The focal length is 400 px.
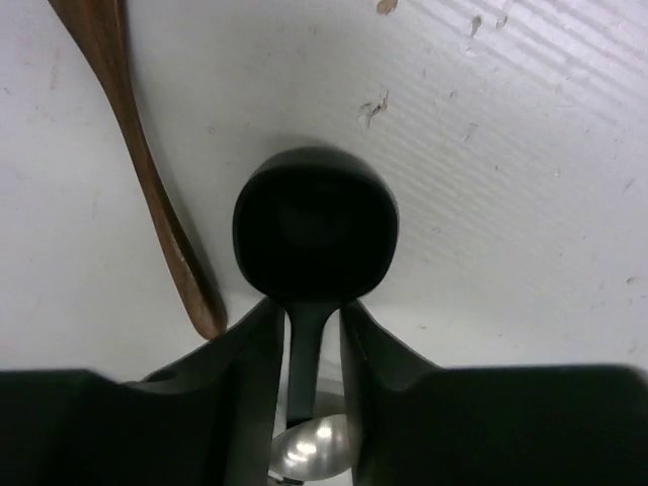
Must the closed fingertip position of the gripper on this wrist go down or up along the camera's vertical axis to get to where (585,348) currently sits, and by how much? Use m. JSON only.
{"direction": "down", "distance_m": 0.020}

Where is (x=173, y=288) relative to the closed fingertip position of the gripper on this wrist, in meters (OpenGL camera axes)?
(-0.052, 0.003, -0.002)

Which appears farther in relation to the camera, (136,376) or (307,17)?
(136,376)

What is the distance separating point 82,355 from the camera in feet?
0.562

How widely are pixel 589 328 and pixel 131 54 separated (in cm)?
17.9

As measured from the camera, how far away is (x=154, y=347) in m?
0.166

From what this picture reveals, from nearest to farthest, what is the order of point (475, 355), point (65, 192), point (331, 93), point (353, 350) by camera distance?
point (353, 350) → point (331, 93) → point (65, 192) → point (475, 355)

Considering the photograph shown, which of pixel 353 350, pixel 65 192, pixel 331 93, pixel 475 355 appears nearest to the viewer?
pixel 353 350

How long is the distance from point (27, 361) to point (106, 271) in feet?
0.228

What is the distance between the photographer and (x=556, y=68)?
108mm

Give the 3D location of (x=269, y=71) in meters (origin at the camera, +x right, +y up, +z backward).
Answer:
(-0.016, 0.050, -0.114)

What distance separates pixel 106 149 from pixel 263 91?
5.5 cm

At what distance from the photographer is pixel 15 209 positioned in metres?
0.140

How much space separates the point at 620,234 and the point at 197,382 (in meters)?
0.136

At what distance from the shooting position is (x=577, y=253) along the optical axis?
133mm

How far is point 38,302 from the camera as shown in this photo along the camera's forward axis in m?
0.159

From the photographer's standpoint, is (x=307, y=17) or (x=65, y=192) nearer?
(x=307, y=17)

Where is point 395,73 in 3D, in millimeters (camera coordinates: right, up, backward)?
(19, 48, -112)

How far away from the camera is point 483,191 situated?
0.126m

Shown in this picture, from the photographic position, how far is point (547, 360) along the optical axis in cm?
15.5

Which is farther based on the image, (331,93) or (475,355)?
(475,355)

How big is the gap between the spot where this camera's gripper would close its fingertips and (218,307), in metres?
0.036

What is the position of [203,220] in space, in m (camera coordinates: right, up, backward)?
(-0.042, 0.009, -0.136)

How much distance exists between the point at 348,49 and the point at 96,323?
142mm

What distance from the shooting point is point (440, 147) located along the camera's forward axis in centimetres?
12.0

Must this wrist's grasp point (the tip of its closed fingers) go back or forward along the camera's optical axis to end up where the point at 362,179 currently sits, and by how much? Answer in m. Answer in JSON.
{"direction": "back", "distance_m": 0.032}

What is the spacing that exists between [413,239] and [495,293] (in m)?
0.037
